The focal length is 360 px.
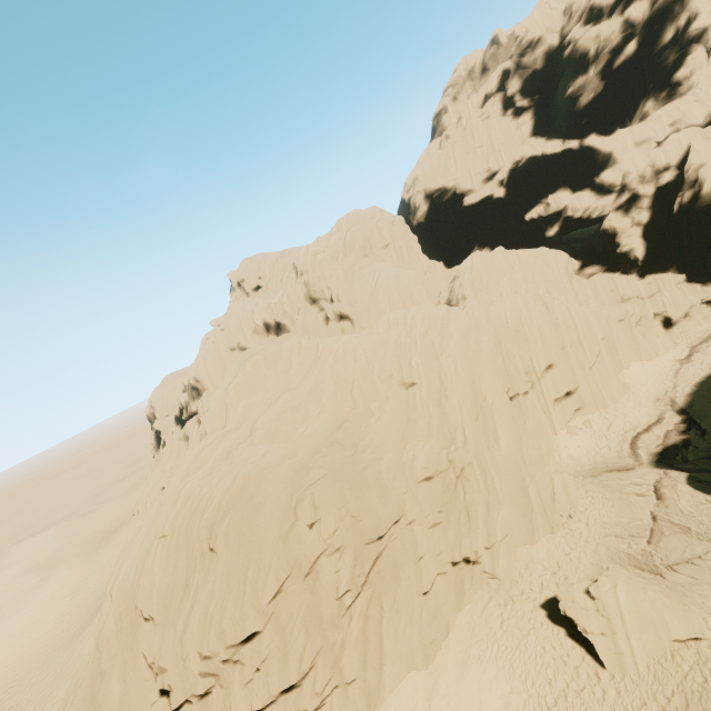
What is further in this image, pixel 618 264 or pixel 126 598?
pixel 618 264

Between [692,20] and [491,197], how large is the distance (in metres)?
21.4

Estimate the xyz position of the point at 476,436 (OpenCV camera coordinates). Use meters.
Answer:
(7.96, 5.32, 23.48)

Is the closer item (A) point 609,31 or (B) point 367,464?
(B) point 367,464

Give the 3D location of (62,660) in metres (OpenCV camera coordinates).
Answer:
(-19.03, 19.82, 23.11)

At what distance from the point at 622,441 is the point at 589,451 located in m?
2.24

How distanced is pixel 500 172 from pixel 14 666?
65547 mm

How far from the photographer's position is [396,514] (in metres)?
18.5

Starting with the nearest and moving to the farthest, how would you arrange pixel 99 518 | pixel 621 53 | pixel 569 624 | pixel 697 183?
pixel 569 624
pixel 697 183
pixel 621 53
pixel 99 518

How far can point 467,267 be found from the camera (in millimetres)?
39344

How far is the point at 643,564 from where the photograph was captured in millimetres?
16609

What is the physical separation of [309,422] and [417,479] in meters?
7.42

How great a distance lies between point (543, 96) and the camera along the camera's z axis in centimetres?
4353

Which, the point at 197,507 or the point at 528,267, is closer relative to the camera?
the point at 197,507

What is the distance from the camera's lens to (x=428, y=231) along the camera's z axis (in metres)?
53.3

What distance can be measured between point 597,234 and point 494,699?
42.1 meters

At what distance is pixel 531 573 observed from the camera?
18.5 meters

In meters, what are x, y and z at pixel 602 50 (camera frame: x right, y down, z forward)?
(24.73, -30.51, 35.56)

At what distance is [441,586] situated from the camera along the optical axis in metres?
18.7

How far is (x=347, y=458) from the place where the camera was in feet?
66.0

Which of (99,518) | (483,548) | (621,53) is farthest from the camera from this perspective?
(99,518)

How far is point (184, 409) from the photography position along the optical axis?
152ft

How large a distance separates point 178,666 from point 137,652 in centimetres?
291
